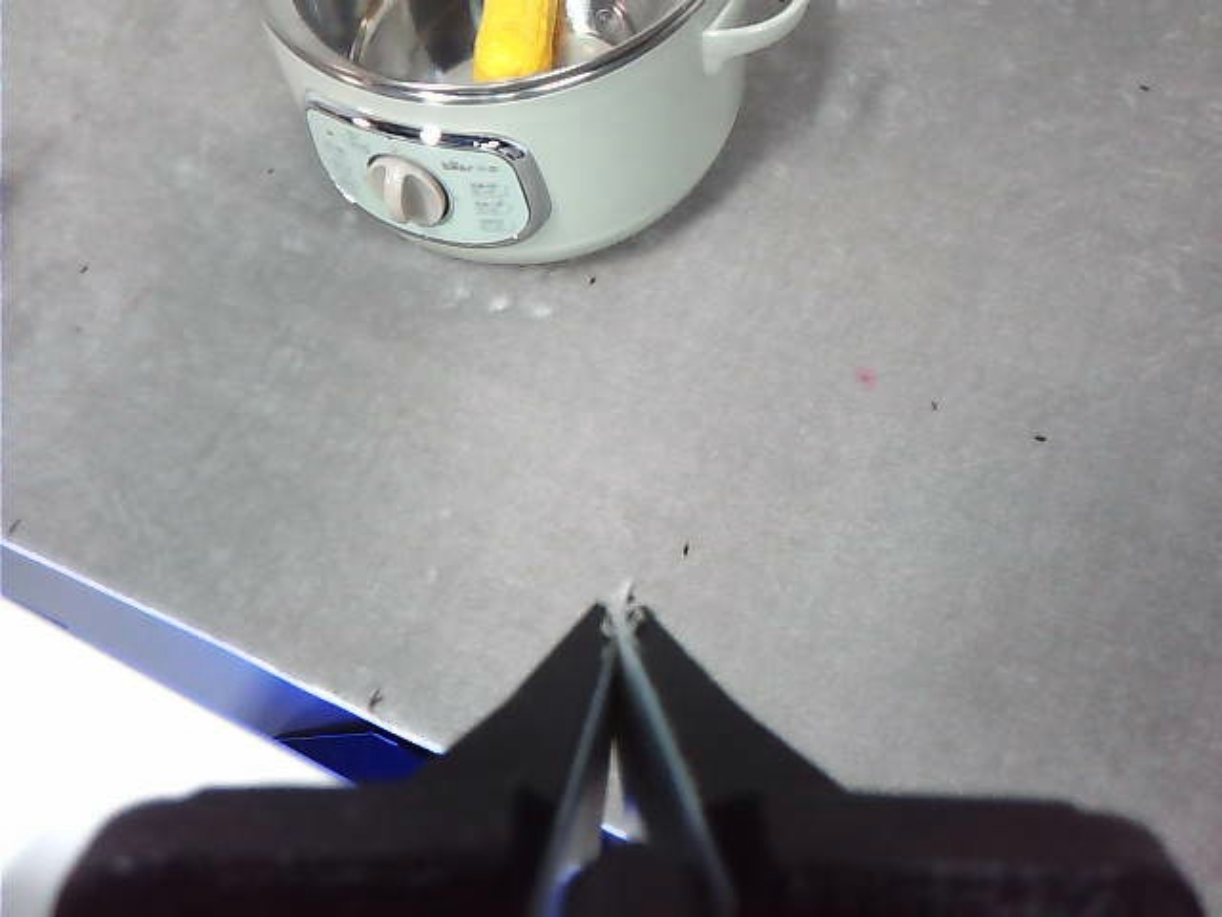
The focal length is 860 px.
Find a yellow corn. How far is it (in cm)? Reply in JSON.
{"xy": [516, 39], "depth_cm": 43.6}
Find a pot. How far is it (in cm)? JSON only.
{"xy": [545, 167], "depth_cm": 39.6}
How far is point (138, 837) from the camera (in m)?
0.053
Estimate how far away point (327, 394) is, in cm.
46.4
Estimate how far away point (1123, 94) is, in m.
0.509
